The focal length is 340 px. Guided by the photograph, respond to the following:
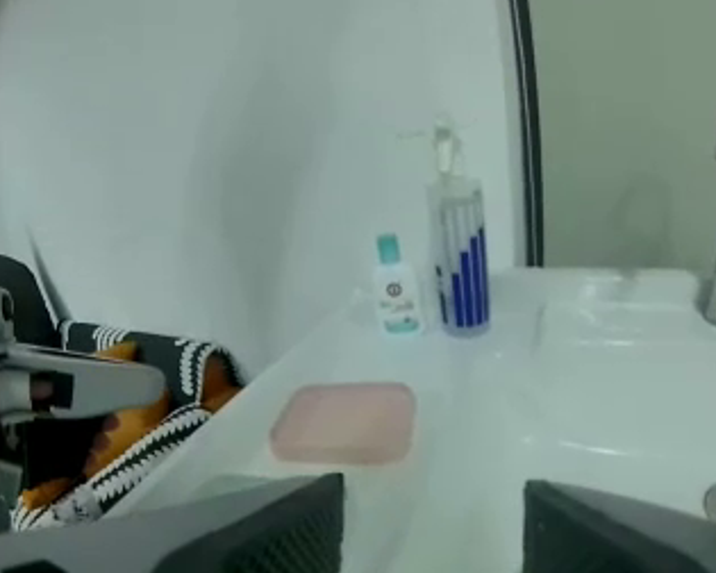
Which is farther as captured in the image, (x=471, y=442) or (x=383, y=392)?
(x=383, y=392)

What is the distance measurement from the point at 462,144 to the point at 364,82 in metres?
0.165

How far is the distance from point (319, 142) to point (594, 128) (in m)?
0.432

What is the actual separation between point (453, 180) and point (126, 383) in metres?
0.322

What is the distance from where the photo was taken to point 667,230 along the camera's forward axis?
41.9 centimetres

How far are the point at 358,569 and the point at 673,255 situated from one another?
63.4 cm

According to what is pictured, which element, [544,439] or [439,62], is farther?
[439,62]

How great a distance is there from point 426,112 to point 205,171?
0.458 m

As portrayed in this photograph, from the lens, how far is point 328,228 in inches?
22.03

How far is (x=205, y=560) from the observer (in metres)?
0.048

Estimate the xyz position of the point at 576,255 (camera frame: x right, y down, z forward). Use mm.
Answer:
(374, -60, 513)

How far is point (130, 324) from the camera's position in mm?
1130

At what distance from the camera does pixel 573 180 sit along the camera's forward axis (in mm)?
478

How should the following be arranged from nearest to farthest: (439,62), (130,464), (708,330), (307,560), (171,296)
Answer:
1. (307,560)
2. (708,330)
3. (439,62)
4. (130,464)
5. (171,296)

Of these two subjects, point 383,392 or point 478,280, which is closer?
point 383,392

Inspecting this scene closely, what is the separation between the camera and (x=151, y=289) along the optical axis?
95.0cm

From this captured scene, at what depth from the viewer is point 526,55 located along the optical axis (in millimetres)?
444

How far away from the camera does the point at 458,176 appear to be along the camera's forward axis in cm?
33.3

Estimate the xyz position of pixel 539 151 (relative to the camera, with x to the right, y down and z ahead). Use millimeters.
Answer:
(288, -230, 490)

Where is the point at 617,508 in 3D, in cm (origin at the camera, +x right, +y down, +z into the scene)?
(5.9, 5.2, 5.5)

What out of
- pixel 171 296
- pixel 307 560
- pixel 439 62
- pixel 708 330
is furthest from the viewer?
pixel 171 296

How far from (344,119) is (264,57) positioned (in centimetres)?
18.6

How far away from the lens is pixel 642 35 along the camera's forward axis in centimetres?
34.5
